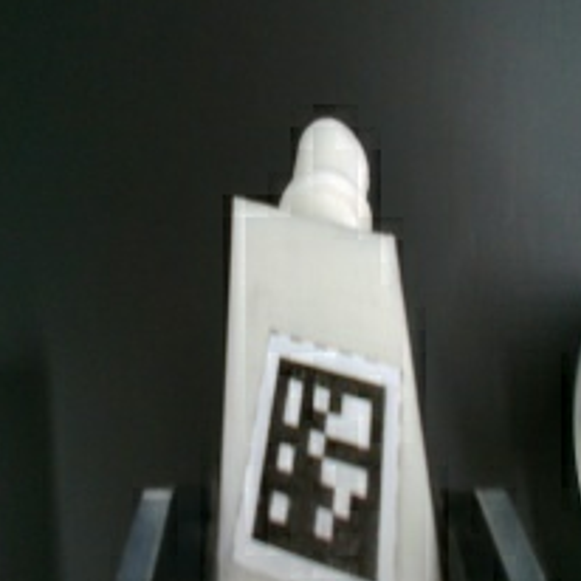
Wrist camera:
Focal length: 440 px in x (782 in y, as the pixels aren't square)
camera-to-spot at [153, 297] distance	203 mm
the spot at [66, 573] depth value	191 mm
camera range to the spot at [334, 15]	217 mm
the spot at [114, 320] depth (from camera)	203 mm
